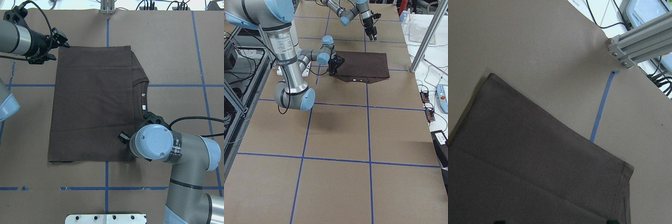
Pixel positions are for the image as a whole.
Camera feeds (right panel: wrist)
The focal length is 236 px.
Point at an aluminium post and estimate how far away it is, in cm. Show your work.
Location: (651, 41)
Endpoints: (653, 19), (668, 53)
Apparent size = √((668 − 653)² + (53 − 19)²) = 37 px
Actual size ≈ 6.5 cm
Depth = focal length × actual size / apparent size = 236 × 6.5 / 37 = 41.5 cm
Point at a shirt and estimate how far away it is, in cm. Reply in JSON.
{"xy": [529, 173], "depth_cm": 33.2}
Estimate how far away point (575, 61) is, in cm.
42.0
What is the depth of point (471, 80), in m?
0.31
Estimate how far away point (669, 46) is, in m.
0.40
